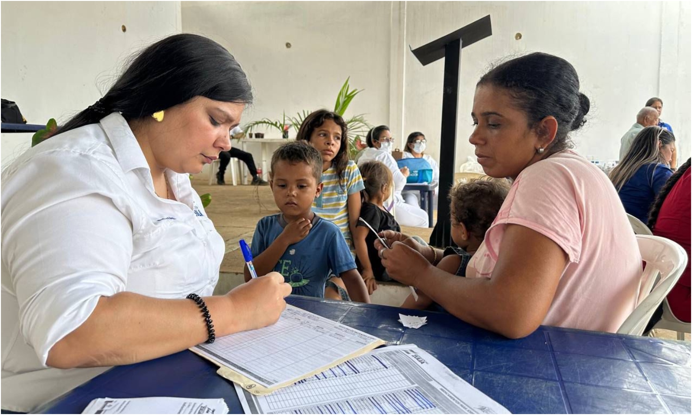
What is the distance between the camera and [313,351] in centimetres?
84

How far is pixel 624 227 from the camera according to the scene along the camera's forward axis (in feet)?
3.37

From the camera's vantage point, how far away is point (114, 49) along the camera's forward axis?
541 cm

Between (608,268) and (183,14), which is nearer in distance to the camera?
(608,268)

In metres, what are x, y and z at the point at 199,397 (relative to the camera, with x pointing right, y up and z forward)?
(-0.22, -0.28, 0.70)

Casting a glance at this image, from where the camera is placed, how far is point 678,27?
8.69 metres

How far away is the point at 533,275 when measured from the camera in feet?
3.03

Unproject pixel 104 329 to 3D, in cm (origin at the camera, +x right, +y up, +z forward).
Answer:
(-35, -18, 69)

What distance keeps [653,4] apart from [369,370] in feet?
34.4

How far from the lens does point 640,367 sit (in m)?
0.82

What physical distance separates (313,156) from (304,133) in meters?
0.93

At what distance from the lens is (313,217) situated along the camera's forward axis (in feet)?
6.30

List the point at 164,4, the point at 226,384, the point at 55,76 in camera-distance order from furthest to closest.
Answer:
1. the point at 164,4
2. the point at 55,76
3. the point at 226,384

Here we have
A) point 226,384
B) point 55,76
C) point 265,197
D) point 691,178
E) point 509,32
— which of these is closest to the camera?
point 226,384

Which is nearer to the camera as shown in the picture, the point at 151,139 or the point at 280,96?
the point at 151,139

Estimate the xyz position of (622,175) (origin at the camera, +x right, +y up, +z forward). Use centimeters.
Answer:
(181, 21, 312)

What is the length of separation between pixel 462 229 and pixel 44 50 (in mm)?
4474

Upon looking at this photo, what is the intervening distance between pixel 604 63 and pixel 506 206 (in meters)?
9.57

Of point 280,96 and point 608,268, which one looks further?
point 280,96

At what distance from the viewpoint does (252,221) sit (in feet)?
17.5

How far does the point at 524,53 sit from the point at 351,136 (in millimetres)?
5904

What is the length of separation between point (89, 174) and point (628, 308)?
1.13m

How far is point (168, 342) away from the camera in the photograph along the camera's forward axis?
2.56 feet
